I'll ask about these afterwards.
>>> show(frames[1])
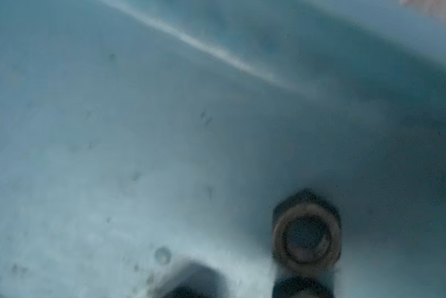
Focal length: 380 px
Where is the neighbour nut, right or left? Right.
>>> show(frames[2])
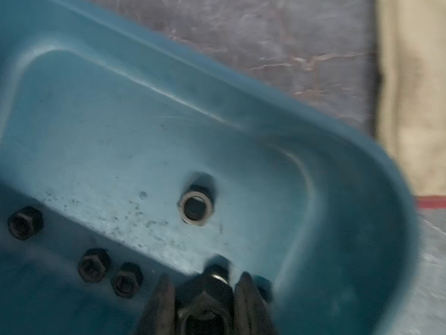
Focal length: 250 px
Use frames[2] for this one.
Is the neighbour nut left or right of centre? Left.
